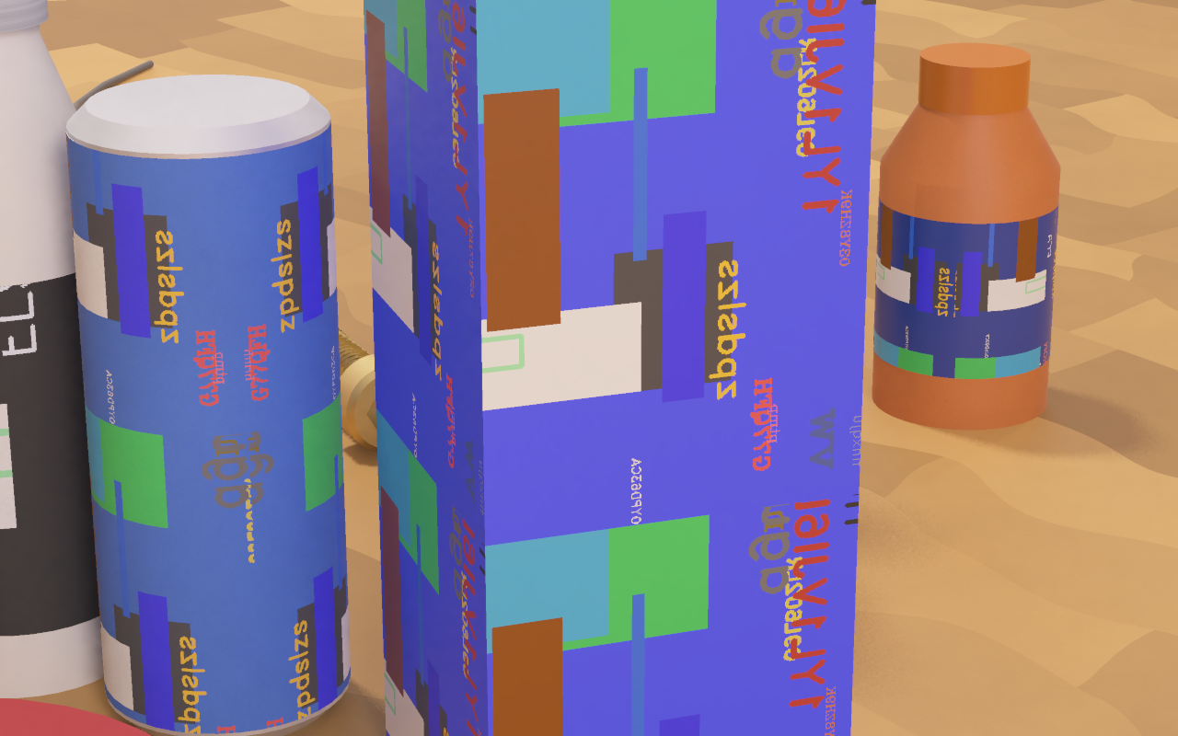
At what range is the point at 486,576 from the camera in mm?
467

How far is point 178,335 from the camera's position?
52.9 centimetres

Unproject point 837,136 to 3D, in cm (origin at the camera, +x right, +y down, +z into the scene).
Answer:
(4.3, -4.0, 46.3)

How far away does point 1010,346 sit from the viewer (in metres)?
0.73

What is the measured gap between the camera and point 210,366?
0.53 meters

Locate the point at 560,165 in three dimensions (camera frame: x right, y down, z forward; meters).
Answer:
(-0.005, -0.034, 0.447)

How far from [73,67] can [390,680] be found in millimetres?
659

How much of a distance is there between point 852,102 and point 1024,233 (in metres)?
0.27

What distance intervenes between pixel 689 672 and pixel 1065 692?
132 mm

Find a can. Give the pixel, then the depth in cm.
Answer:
[213,401], 53.4 cm

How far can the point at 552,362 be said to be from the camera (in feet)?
1.50

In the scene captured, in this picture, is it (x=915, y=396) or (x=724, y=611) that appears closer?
(x=724, y=611)

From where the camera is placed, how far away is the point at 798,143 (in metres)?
0.46

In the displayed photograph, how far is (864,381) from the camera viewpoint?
77.5cm

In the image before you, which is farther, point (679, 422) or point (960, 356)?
point (960, 356)

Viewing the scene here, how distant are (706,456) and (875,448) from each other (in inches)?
10.12

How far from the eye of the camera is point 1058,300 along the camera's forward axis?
33.28 inches

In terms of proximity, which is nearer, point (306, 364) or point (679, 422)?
point (679, 422)
